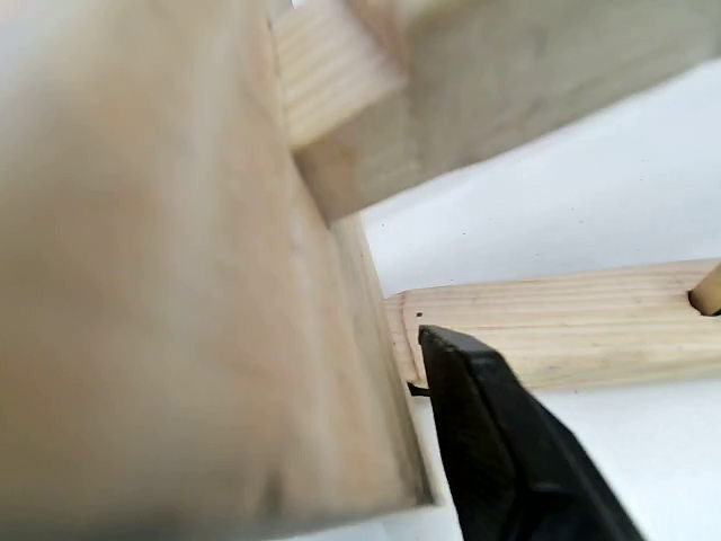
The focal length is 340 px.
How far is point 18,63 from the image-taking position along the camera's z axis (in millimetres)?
45

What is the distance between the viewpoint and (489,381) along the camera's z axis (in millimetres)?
66

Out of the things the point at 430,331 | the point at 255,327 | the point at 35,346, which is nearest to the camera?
the point at 35,346

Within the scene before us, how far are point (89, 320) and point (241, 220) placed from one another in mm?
30

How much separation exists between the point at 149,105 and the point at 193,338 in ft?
0.12

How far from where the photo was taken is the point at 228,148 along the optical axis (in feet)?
0.21

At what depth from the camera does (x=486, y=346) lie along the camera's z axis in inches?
3.02

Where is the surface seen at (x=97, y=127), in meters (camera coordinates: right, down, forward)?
(-0.035, -0.023, 0.046)

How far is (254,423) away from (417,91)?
0.223 ft

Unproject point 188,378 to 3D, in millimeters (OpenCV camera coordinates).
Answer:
(-23, 11, 49)

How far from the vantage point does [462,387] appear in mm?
70

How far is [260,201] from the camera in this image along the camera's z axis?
68 millimetres

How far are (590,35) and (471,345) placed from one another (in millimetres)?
64

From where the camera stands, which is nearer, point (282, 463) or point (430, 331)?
point (282, 463)

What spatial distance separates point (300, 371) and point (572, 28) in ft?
0.27

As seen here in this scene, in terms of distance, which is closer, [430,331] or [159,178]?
[159,178]

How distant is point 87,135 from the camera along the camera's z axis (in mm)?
45

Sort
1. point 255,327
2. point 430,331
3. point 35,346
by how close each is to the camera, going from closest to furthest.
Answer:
1. point 35,346
2. point 255,327
3. point 430,331

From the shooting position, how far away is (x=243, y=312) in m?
0.06

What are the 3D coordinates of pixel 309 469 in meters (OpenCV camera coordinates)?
(-0.009, 0.033, 0.068)

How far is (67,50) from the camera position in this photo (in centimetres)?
4.7
